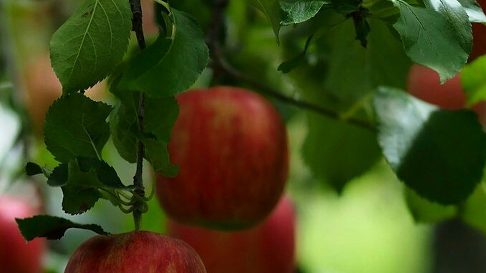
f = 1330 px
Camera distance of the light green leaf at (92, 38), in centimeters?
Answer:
Approx. 66.9 centimeters.
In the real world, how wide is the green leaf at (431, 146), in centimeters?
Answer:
Approx. 5.4 centimeters.
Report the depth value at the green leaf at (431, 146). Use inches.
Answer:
Approx. 30.2 inches.
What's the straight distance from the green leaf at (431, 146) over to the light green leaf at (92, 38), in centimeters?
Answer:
Approx. 21.5 centimeters.
